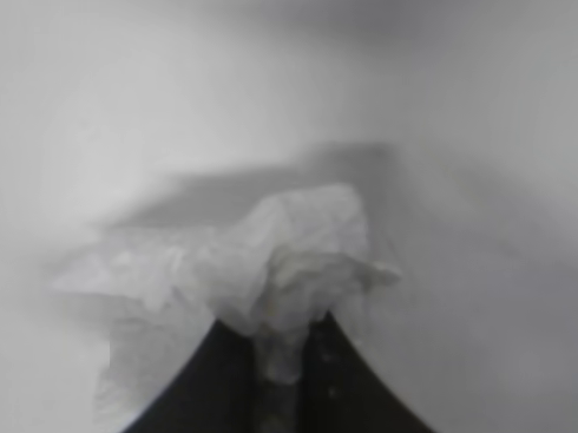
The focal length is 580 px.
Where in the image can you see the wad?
(284, 262)

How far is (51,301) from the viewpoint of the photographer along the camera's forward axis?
0.14m

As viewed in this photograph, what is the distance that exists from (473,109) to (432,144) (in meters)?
0.01

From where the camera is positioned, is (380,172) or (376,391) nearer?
(376,391)

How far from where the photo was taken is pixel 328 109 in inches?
5.30

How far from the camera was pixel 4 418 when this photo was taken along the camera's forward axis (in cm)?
15.1

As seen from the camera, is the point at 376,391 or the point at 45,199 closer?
the point at 376,391

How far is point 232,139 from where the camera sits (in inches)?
5.35

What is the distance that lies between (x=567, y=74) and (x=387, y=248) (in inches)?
2.20

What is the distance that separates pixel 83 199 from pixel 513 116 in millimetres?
103

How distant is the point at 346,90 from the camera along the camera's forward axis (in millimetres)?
135

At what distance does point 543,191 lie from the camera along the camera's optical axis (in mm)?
136

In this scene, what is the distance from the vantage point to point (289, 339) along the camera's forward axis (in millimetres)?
101

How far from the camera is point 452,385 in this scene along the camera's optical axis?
14.1 centimetres

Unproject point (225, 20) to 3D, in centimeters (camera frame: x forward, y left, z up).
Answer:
(13.4, 1.5, 4.6)

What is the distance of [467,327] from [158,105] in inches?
3.53

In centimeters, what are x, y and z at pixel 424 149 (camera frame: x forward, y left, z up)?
(13.6, -3.1, 1.6)

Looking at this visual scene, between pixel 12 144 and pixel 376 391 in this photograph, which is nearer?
pixel 376 391
